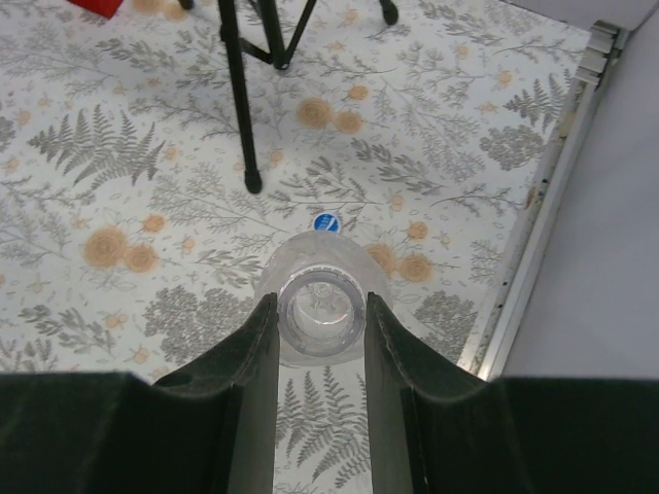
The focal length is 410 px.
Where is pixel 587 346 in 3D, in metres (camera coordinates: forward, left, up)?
(0.295, -0.190, -0.070)

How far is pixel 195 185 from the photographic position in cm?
43.1

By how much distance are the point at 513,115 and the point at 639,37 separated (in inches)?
6.56

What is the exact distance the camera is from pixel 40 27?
48.8 cm

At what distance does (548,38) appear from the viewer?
0.465 meters

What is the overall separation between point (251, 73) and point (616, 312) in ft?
1.389

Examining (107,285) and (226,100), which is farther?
(226,100)

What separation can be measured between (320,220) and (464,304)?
0.163 m

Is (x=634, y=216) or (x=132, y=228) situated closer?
(x=634, y=216)

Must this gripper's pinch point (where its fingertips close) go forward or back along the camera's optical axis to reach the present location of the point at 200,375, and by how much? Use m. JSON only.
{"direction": "back", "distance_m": 0.076}

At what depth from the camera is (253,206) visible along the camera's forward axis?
424 millimetres

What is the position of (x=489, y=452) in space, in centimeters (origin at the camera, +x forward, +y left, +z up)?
(3.0, -1.2, -1.5)

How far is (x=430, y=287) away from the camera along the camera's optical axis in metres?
0.398

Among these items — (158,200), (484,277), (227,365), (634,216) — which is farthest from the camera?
(158,200)

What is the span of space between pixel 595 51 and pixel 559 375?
0.394 metres

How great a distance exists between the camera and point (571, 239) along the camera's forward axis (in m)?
0.385

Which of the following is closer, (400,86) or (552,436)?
(552,436)

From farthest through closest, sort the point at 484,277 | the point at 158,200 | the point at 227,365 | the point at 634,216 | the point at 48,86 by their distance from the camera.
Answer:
the point at 48,86
the point at 158,200
the point at 484,277
the point at 634,216
the point at 227,365

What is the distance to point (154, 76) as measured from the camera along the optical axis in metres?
0.467

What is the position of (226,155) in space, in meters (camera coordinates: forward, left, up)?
(0.439, 0.113, 0.104)

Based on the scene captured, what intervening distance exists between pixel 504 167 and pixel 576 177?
8.4cm

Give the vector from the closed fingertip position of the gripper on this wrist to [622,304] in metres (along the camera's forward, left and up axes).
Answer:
(0.128, -0.204, -0.017)

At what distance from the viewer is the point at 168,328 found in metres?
0.395

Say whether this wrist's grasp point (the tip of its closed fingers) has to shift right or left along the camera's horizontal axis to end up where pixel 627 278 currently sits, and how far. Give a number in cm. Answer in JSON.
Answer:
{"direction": "right", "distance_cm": 21.3}

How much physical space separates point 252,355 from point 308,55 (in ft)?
1.491

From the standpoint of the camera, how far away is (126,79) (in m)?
0.466

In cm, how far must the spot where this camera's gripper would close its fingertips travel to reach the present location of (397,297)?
25.8
